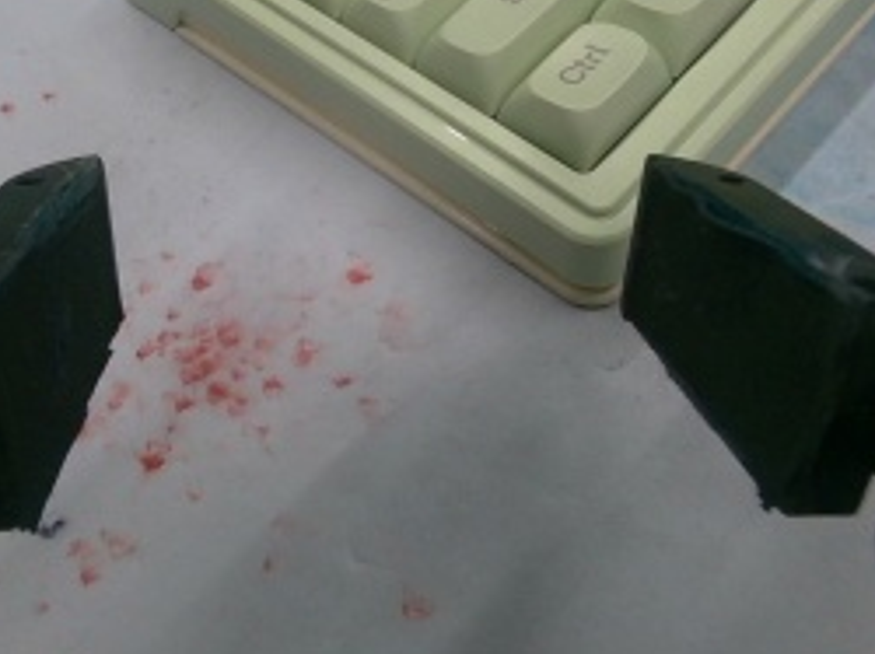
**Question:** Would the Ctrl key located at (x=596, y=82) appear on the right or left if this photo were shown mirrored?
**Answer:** left

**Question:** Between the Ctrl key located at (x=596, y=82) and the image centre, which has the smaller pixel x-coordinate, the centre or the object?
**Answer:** the centre

